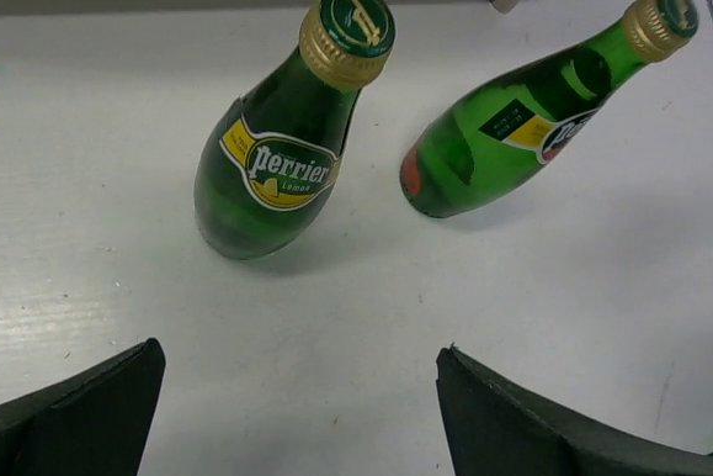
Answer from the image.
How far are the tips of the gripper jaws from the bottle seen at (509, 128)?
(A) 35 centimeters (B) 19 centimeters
(B) 19 centimeters
